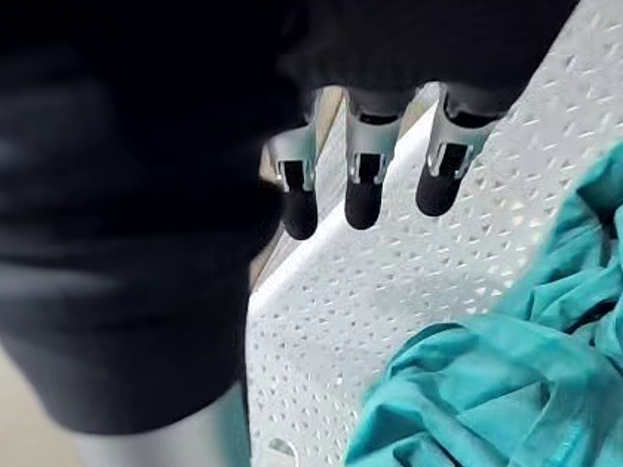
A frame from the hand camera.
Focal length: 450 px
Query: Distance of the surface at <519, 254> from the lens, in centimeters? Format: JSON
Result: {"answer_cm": 24.2}
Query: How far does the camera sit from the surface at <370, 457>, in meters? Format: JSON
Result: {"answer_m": 0.210}
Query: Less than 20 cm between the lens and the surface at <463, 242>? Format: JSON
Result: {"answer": false}
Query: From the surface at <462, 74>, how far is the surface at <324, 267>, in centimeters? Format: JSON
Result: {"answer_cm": 18.7}
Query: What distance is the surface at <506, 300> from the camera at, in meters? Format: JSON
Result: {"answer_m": 0.244}
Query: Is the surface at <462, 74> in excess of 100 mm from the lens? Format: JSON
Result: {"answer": false}
